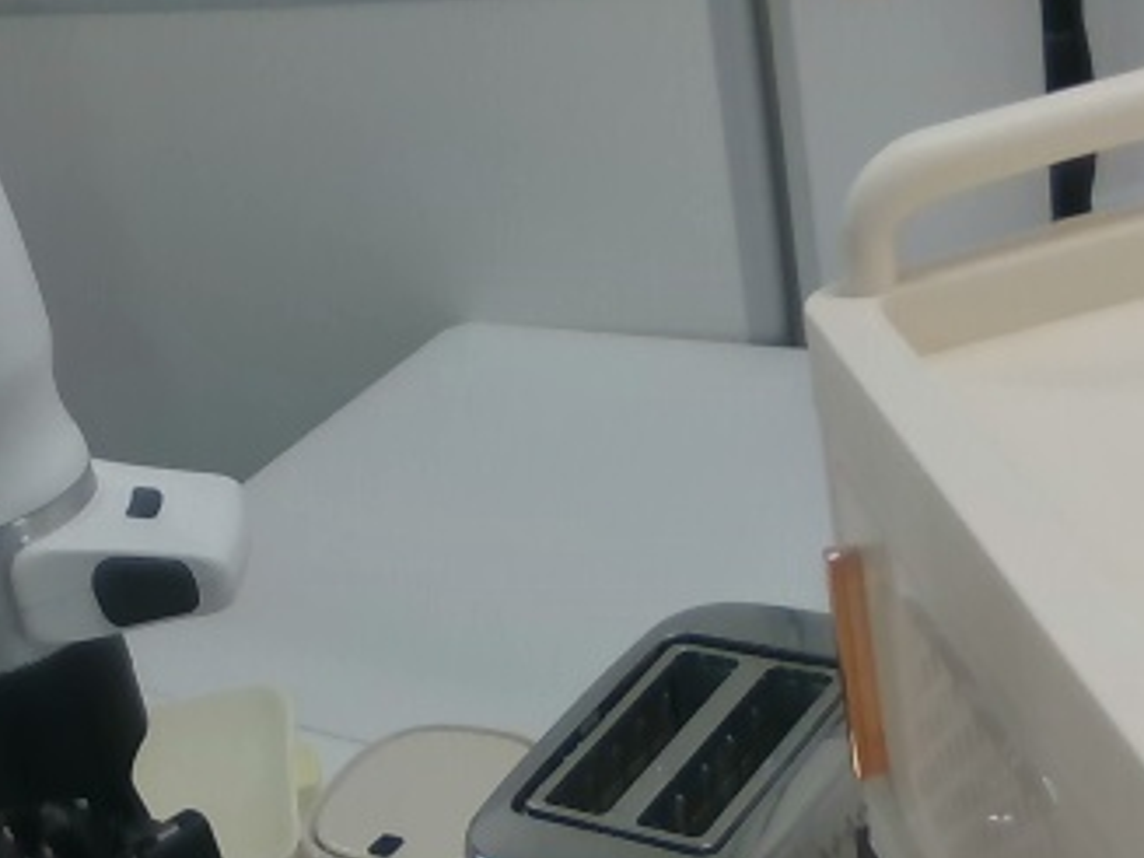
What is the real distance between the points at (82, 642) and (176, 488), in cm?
6.0
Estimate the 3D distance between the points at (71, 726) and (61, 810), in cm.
4.0
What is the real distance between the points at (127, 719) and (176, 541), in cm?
7.9
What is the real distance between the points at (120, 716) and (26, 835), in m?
0.068
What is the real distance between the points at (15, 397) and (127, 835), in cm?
15.2
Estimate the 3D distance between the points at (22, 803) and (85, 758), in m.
0.025
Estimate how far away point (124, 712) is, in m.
0.706
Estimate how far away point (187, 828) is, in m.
0.696
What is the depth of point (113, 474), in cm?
68.8
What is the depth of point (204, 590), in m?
0.661
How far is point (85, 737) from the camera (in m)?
0.693
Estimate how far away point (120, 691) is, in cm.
70.3
